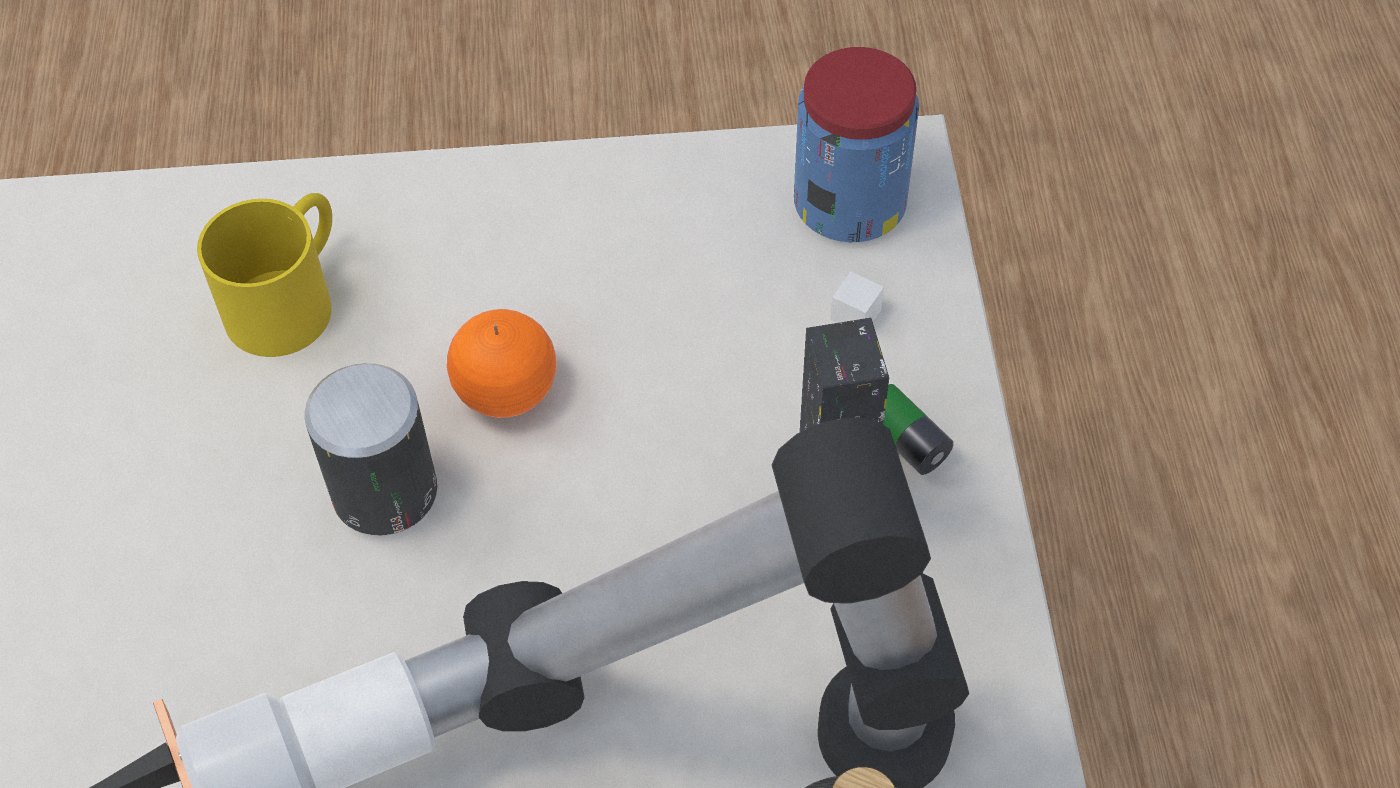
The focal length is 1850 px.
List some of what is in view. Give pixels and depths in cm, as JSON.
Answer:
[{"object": "block", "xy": [856, 299], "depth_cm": 135.9}, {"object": "battery", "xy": [915, 433], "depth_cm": 128.8}]

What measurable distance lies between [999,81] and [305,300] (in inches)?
56.70

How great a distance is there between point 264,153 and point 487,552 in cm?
135.9

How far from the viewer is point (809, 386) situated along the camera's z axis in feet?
3.837

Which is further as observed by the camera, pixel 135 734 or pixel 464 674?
pixel 135 734

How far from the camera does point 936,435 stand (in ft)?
4.221

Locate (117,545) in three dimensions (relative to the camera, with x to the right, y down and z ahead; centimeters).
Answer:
(-40.3, 10.5, 128.1)

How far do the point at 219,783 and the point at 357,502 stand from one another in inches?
9.37

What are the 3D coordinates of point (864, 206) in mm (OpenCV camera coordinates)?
(123, -140, 1383)

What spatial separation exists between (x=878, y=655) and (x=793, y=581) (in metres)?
0.103

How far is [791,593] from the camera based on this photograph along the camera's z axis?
125.5 centimetres

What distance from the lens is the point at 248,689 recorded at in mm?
1219

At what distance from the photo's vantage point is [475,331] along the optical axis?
129.5cm

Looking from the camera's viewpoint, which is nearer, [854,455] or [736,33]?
[854,455]

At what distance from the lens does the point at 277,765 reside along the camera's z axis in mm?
1074

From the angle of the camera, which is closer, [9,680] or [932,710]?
[932,710]

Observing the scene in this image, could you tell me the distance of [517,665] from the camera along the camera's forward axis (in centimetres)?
111.7

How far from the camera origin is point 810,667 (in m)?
1.224
